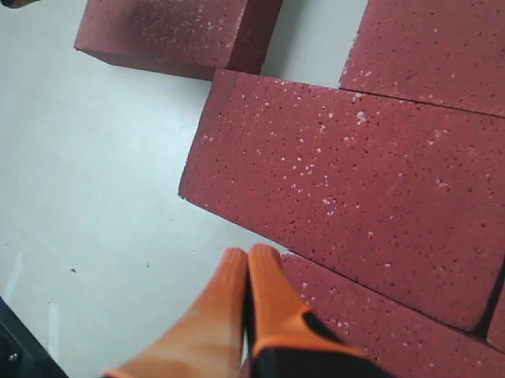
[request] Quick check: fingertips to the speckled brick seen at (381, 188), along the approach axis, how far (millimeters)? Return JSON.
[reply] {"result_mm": 123}
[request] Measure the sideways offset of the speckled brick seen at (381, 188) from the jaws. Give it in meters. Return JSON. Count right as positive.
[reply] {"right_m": 0.084}
